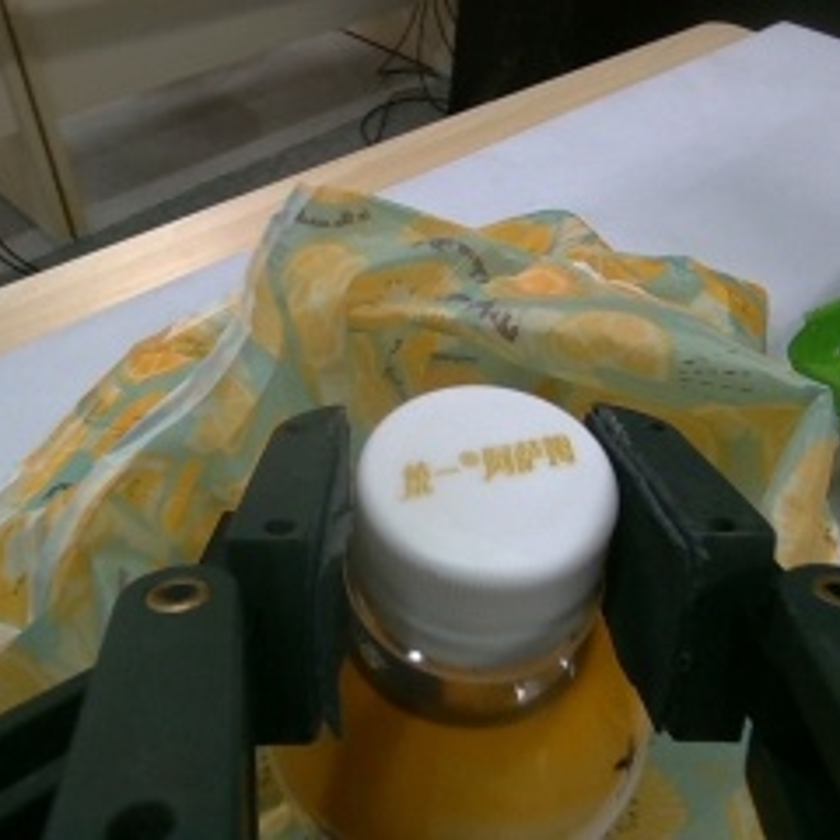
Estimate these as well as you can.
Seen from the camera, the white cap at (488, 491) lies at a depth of 8.6 cm.
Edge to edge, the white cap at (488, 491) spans 2.8 cm.
